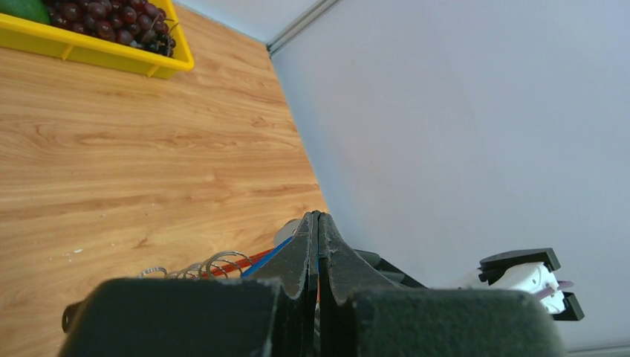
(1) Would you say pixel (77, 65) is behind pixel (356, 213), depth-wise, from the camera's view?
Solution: No.
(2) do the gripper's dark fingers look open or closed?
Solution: closed
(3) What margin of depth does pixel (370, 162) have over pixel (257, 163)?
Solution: Approximately 6.7 inches.
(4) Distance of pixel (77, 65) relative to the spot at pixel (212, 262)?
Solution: Approximately 13.8 inches.
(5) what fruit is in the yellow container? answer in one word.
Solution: grapes
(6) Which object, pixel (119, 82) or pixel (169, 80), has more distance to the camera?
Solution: Pixel (169, 80).
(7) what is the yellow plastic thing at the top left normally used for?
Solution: holding or carrying things
